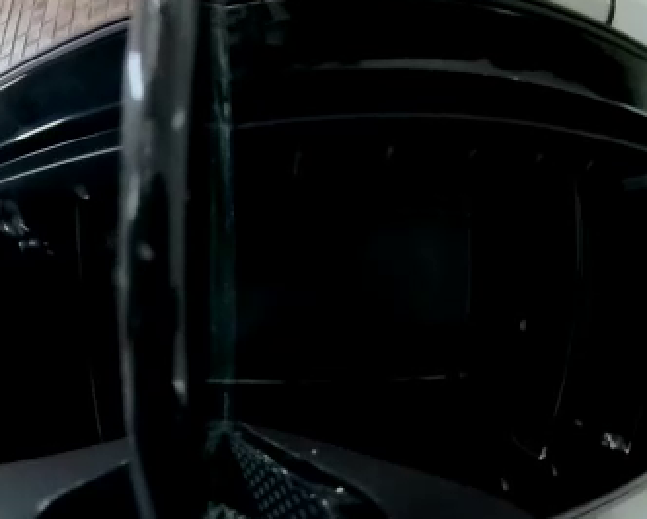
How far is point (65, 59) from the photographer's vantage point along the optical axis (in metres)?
0.102

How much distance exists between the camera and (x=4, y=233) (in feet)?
0.602

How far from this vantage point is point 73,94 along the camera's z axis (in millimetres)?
120

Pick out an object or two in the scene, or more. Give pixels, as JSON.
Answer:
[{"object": "shelf", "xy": [379, 260]}]

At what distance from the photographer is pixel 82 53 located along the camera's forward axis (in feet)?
0.339

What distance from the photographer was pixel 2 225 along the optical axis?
17.9cm

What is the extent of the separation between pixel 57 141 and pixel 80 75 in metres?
0.064

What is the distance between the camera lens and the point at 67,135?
0.142m

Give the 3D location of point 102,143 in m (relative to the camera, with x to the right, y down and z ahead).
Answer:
(-0.138, -0.082, 0.152)

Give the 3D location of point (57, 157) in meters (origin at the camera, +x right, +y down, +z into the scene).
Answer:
(-0.180, -0.080, 0.148)

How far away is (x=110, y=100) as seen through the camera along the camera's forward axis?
0.132 metres

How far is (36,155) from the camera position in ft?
0.470
